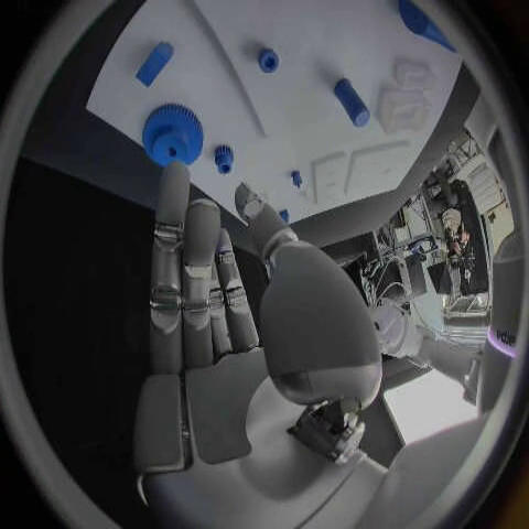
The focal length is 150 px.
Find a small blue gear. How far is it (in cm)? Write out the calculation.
Pixel: (225, 158)
Edges: (223, 144), (223, 173)
Apparent size = 173 - 144 = 29 px
Physical size ≈ 2.7 cm
Distance = focal length · physical size / apparent size = 150 · 2.7 / 29 = 14.0 cm
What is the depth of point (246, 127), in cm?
12.7
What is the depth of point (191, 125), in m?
0.100
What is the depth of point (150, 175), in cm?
14.8
